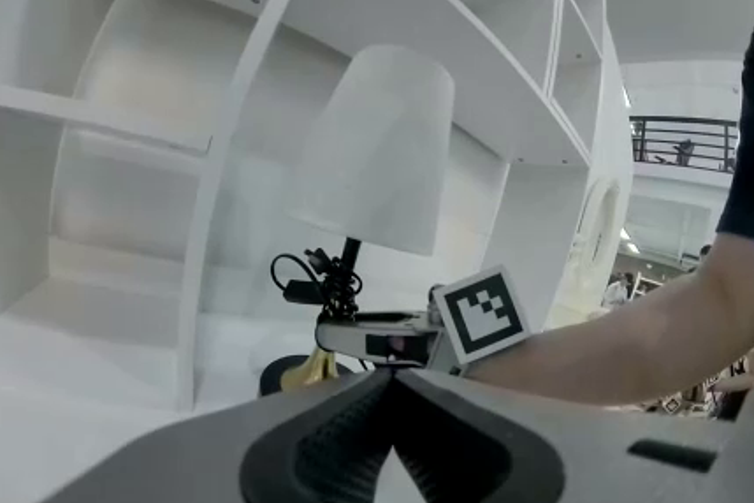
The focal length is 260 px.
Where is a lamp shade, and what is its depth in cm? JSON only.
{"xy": [377, 150], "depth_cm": 19.1}
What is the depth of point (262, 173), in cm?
40.8
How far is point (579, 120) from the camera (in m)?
0.568
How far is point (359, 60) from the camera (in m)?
0.205
